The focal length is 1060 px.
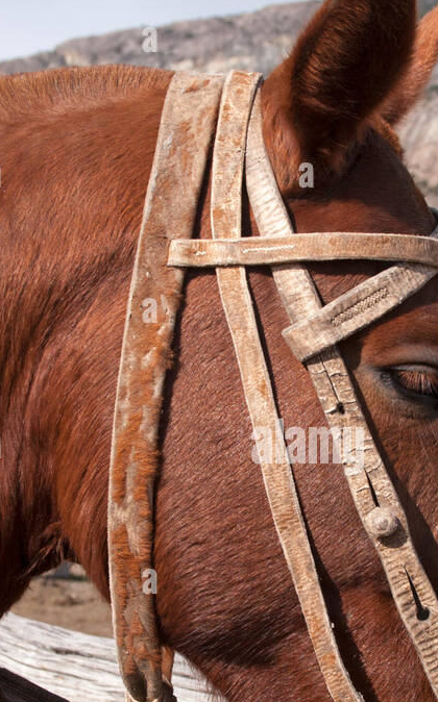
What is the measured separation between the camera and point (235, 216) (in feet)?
5.66

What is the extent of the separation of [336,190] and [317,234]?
0.45 feet

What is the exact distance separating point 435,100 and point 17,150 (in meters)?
72.7

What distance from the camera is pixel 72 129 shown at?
192cm

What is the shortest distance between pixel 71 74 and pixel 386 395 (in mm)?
871

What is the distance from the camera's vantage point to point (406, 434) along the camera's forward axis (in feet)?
5.53

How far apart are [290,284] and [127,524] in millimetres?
462

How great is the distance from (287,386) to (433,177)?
218 ft

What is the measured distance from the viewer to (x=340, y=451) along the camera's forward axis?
165cm

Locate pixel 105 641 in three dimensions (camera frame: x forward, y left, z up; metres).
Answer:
(3.48, 0.38, -0.97)

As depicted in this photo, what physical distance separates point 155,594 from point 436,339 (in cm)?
62

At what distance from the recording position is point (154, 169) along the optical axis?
1.77 meters

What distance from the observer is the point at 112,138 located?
1889mm

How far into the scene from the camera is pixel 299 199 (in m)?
1.78

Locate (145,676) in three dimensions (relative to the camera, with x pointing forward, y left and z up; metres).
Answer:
(1.75, 0.13, -0.55)

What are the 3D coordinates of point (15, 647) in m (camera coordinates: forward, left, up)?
(3.66, 0.71, -1.03)

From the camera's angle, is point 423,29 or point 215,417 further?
point 423,29

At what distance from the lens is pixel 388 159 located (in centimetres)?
187

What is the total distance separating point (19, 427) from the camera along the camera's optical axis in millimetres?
1797

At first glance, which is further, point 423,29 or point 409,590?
point 423,29

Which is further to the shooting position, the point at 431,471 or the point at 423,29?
the point at 423,29
